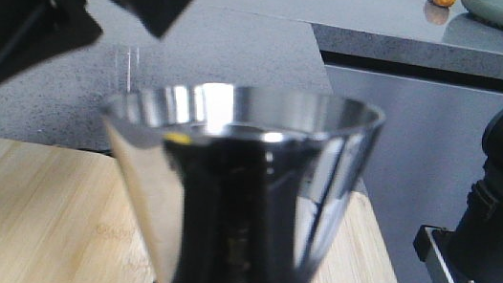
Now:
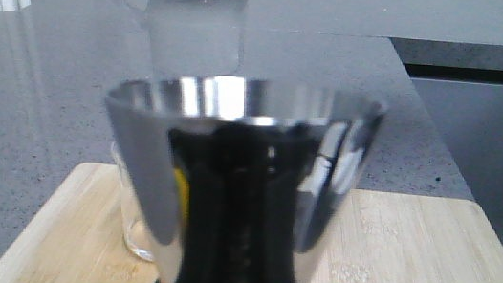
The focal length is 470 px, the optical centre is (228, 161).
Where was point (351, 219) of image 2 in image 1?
hidden
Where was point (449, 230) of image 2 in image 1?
hidden
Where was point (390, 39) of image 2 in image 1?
[311, 25]
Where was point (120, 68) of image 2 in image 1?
hidden
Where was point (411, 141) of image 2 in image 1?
hidden
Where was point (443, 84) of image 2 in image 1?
[359, 74]
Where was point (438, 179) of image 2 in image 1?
hidden
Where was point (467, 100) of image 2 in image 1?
[380, 92]
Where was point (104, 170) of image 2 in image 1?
out of view
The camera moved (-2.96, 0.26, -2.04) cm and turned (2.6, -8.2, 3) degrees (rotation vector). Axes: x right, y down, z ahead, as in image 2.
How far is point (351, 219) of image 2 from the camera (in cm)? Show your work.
Same point in image 1: hidden, so can't triangulate
Depth ≈ 29.5 cm
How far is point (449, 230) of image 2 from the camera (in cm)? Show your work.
Same point in image 1: hidden, so can't triangulate
Depth ≈ 28.7 cm
